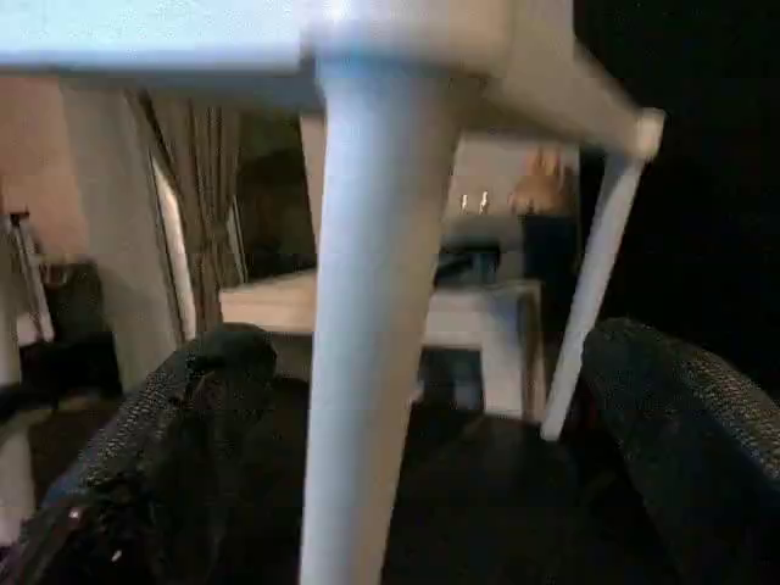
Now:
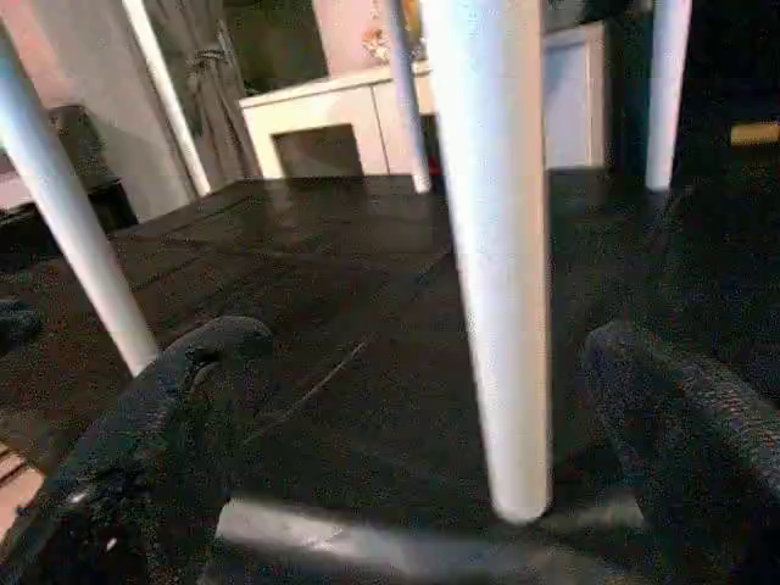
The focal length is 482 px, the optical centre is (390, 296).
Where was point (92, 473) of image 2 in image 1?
on the gripper
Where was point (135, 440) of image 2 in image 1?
on the gripper
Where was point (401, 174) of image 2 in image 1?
hidden
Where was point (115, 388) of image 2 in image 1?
out of view
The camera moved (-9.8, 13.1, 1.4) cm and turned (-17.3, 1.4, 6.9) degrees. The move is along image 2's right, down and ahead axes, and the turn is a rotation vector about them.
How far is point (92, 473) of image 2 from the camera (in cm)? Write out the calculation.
Same point in image 1: it moves with the camera, so can't triangulate
Depth by eye ≈ 5.8 cm
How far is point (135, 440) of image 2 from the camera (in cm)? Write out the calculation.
Same point in image 1: it moves with the camera, so can't triangulate
Depth by eye ≈ 6.3 cm
